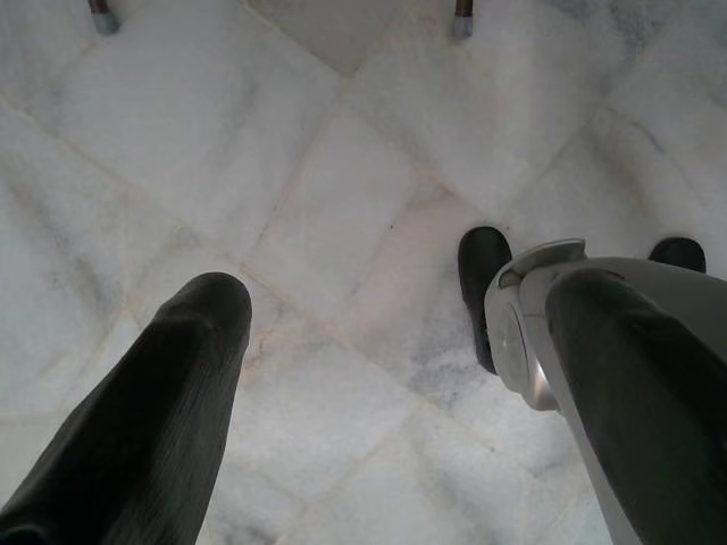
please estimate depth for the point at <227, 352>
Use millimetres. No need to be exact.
Approx. 82 mm
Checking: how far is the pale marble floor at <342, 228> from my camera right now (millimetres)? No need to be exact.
Approx. 586 mm
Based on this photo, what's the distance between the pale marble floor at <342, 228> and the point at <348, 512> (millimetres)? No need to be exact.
Approx. 380 mm
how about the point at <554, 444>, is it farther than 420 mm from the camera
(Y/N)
Y
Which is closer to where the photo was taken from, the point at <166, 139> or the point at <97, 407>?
The point at <97, 407>
